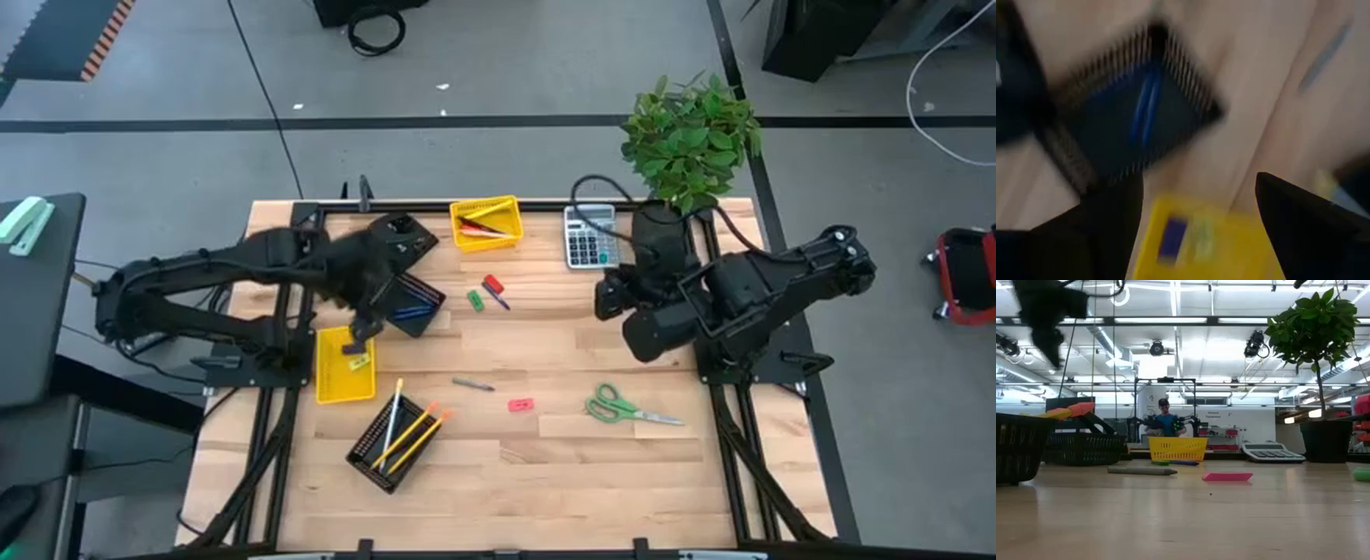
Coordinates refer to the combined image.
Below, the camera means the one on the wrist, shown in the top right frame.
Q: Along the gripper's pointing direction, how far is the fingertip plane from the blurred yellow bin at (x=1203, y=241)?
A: approximately 12.7 cm
